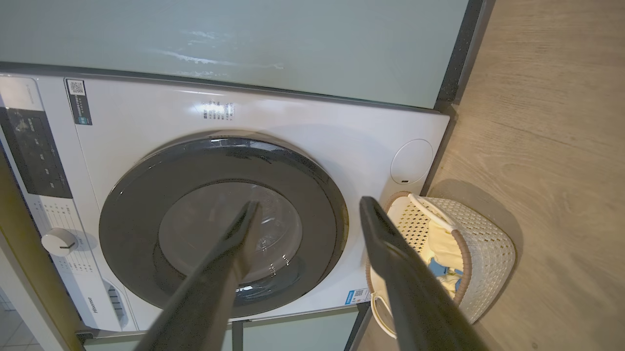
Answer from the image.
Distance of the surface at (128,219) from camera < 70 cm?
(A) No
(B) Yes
(B)
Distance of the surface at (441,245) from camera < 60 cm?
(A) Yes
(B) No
(A)
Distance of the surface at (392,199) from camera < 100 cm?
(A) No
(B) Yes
(B)
